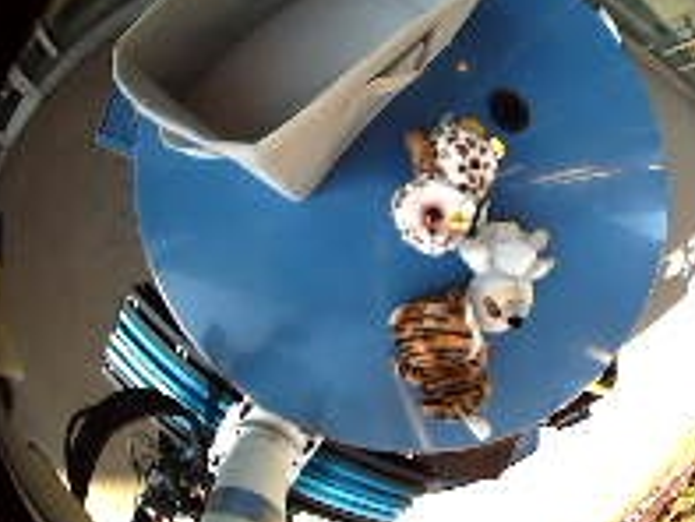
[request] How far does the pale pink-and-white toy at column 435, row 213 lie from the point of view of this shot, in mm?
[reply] It's about 264 mm away.
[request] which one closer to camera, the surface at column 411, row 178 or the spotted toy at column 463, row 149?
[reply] The spotted toy at column 463, row 149 is closest.
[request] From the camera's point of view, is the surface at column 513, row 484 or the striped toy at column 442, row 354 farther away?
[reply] That's the surface at column 513, row 484.
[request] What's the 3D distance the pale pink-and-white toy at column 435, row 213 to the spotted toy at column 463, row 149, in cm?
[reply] About 7.7 cm apart.
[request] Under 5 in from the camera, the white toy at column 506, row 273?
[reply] No
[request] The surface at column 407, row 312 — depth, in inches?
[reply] It's 12.3 in away.
